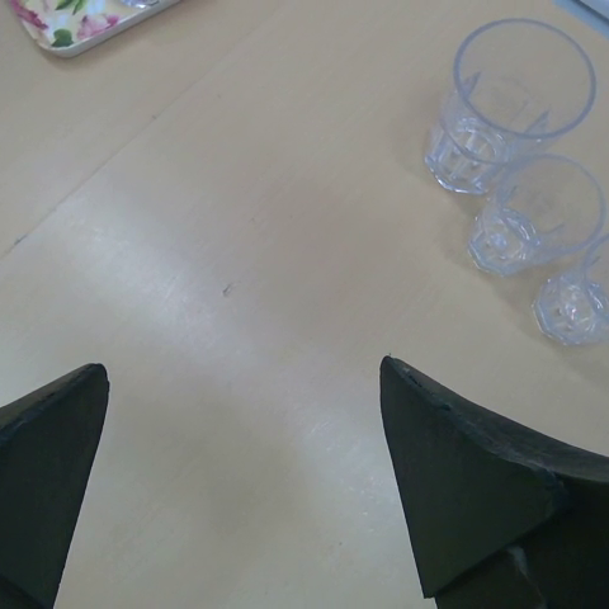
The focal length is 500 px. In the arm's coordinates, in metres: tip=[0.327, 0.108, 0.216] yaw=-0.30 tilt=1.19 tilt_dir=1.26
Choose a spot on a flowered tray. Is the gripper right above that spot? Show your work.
Flowered tray: at (67, 26)
Where the gripper would land: (251, 426)
Error right in the picture ≈ -0.149 m
Error up in the picture ≈ 0.321 m
Picture right, in the arm's axes = (cos(yaw), sin(yaw)) = (cos(-0.30), sin(-0.30)) = (0.955, -0.296)
Picture up, in the arm's axes = (-sin(yaw), cos(yaw)) = (0.296, 0.955)
Move = error right × picture right + error up × picture up = -0.149 × (0.955, -0.296) + 0.321 × (0.296, 0.955) = (-0.047, 0.351) m
New position = tip + move = (0.327, 0.108) + (-0.047, 0.351) = (0.280, 0.459) m
Length of the move = √((-0.047)² + 0.351²) = 0.354 m
Lined up (within 0.02 m)? 0.354 ≥ 0.02, so no
